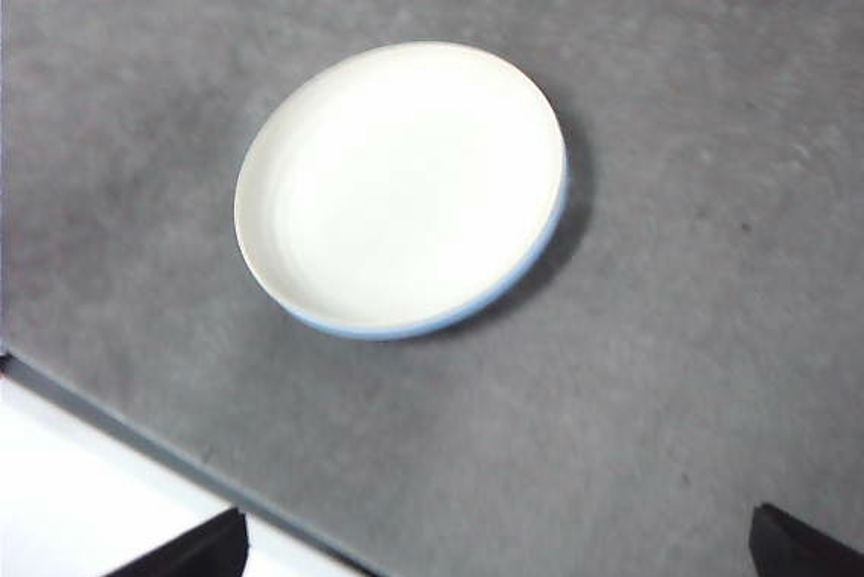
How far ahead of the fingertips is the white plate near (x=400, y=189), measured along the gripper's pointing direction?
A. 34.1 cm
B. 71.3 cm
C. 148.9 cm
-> A.
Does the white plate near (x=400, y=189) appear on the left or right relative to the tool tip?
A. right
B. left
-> B.
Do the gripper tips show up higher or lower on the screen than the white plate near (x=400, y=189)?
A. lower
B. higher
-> A.
